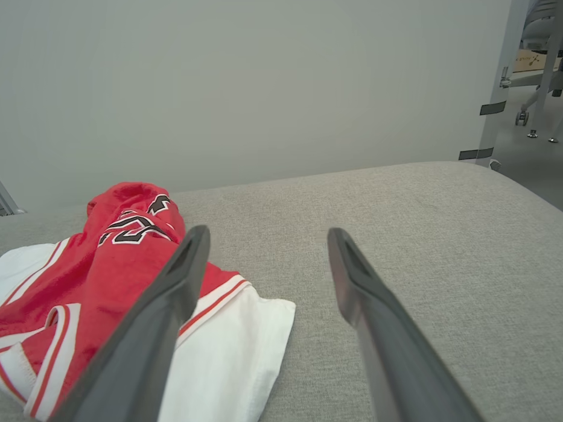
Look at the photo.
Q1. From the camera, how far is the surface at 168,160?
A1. 66.6 cm.

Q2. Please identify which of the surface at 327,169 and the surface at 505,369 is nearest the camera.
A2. The surface at 505,369.

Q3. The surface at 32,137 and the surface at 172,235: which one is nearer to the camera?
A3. The surface at 172,235.

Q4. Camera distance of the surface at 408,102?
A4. 58.7 cm.

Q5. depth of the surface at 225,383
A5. 19.4 cm.

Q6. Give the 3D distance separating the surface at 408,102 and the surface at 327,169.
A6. 20.3 cm.

